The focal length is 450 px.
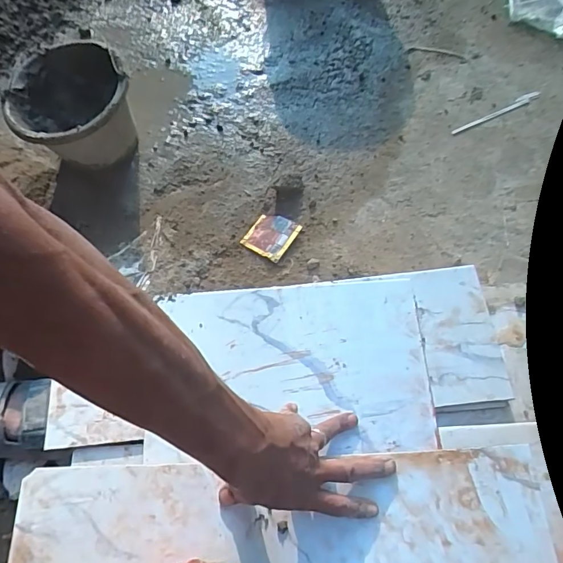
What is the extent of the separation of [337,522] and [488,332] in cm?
25.7

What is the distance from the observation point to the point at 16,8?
1.129 metres

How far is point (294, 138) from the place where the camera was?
933 millimetres

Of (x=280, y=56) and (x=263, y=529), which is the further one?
(x=280, y=56)

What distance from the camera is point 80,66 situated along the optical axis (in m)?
0.853

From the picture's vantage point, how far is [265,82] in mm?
1008

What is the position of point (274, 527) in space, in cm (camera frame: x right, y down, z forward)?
(-0.6, 22.8, 41.2)

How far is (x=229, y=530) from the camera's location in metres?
0.413

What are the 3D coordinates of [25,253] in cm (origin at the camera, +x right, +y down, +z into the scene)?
(-9.8, -1.1, 17.1)

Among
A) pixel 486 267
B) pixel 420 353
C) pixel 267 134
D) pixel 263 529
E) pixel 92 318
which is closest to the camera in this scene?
pixel 92 318

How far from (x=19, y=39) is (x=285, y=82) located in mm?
668

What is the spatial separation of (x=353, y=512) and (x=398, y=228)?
0.543m

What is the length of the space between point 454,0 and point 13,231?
125.7cm

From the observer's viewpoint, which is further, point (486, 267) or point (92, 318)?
point (486, 267)

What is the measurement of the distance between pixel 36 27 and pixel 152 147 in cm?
49.3

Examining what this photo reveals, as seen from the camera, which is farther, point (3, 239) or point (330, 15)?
point (330, 15)

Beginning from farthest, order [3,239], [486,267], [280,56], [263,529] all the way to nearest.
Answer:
[280,56] > [486,267] > [263,529] > [3,239]

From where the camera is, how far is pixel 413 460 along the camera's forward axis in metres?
0.431

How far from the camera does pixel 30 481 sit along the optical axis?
43.8 centimetres

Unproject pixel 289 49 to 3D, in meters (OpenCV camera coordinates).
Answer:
(0.018, -0.548, 1.050)

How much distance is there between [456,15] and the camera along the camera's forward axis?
1069 millimetres

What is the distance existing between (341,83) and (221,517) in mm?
904

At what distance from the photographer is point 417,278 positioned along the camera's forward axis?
1.716 feet
